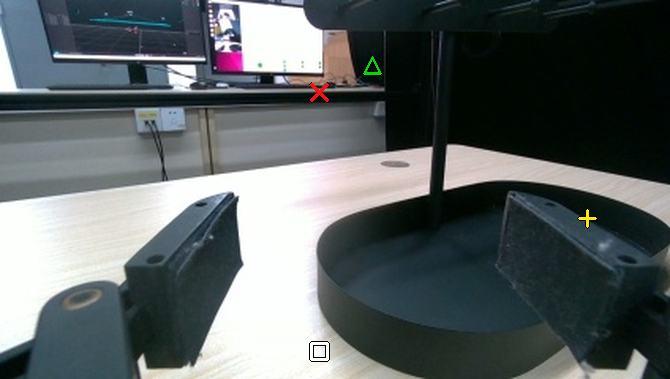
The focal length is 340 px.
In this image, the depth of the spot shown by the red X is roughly 56.6 inches.
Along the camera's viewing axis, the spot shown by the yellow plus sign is 13.0 inches out.
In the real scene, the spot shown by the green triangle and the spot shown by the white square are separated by 68.3 inches, point to point.
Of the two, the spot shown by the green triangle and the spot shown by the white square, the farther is the spot shown by the green triangle.
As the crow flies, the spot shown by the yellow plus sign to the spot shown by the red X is 48.3 inches.
